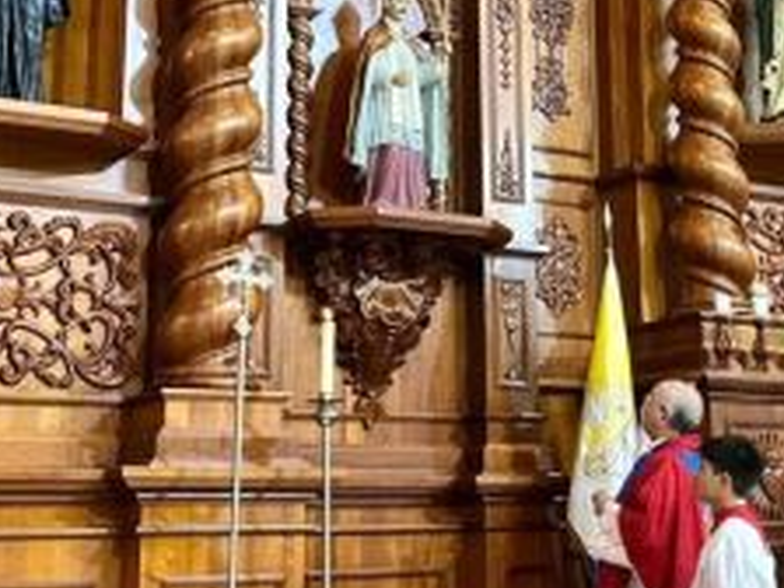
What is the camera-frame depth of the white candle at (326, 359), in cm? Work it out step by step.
Edges: (329, 307), (327, 400)
Physical size parallel to the image plane ≈ 28.0 cm
Apparent size = √((329 − 327)² + (400 − 307)²) = 93 px
Focal length ≈ 1580 px
Distance = focal length × physical size ÷ apparent size = 1580 × 28.0 ÷ 93 = 475.7 cm
